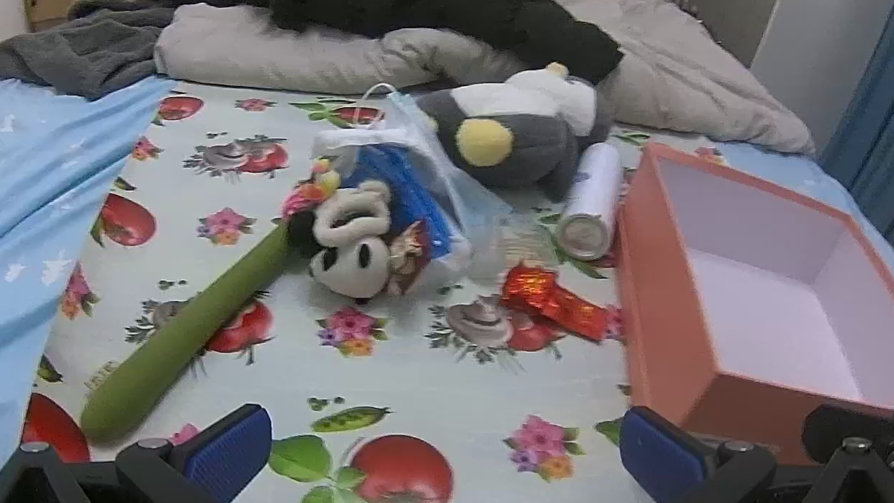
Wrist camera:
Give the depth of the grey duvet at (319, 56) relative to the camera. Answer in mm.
746mm or so.
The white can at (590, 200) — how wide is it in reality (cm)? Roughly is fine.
Just about 5cm.
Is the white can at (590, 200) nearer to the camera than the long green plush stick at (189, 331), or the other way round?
The long green plush stick is closer to the camera.
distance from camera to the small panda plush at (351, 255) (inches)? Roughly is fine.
That's 17in.
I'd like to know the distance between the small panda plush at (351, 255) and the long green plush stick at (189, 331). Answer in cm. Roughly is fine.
Somewhere around 14cm.
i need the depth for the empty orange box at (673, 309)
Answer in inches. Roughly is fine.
About 15in from the camera.
